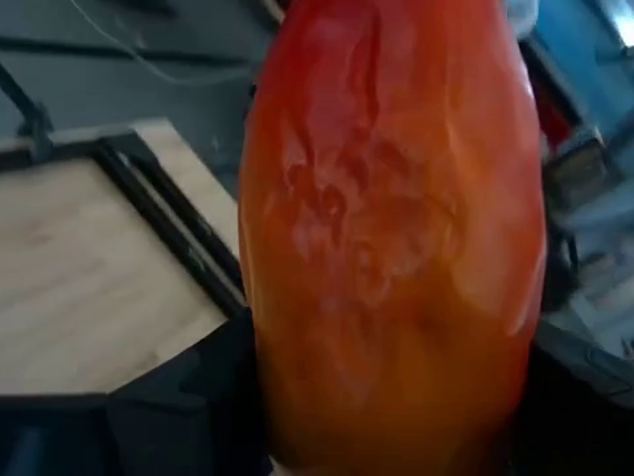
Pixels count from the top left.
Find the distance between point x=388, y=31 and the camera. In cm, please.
6.9 centimetres.

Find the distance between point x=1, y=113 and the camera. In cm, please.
154.9 centimetres.

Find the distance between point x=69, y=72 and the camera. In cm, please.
191.0 centimetres.

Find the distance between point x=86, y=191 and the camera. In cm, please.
54.6 centimetres.

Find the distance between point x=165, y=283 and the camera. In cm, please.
55.2 centimetres.

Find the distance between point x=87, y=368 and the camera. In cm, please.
42.4 centimetres.

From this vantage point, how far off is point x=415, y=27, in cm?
6.8 centimetres.

